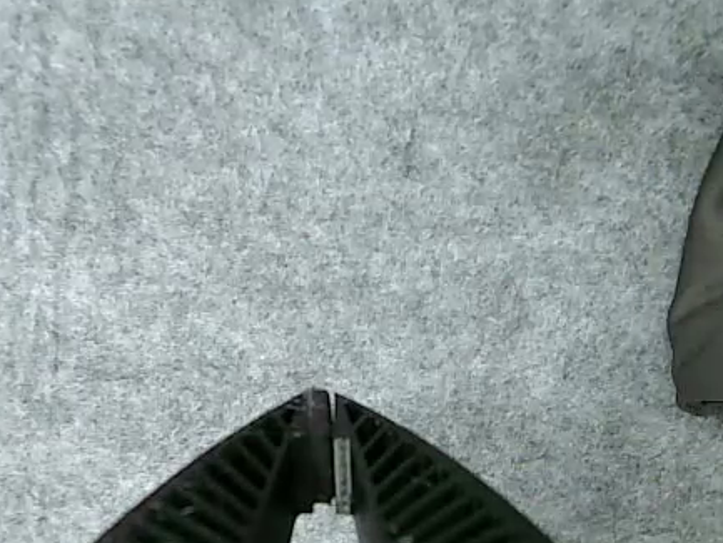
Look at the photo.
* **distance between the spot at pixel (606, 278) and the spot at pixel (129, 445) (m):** 0.144
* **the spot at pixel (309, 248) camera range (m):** 0.201
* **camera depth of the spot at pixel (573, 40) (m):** 0.183
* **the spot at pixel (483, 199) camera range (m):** 0.196
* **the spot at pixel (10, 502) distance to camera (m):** 0.229
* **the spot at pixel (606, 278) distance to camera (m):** 0.204
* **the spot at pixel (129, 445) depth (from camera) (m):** 0.222
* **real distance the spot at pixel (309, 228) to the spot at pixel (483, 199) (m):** 0.046
